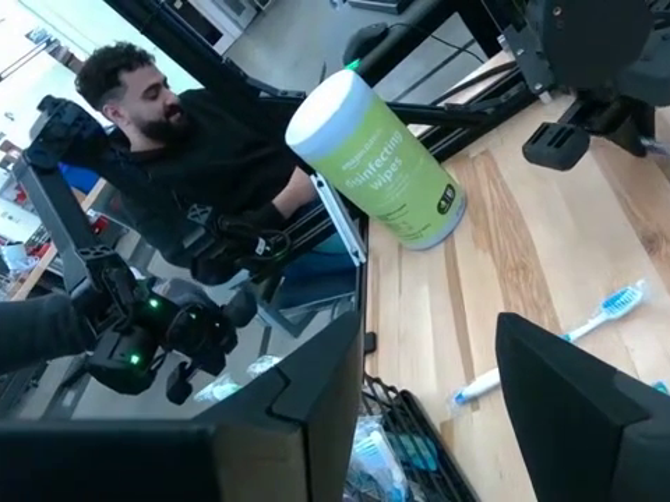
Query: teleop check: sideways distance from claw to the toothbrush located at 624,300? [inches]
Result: 6.9 in right.
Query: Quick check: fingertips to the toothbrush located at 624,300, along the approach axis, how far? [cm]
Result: 22.4 cm.
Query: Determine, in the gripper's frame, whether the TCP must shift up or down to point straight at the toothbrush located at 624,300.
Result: Down.
